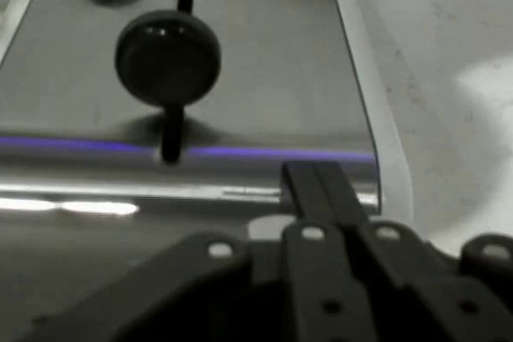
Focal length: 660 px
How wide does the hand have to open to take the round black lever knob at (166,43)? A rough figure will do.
approx. 0.03 meters
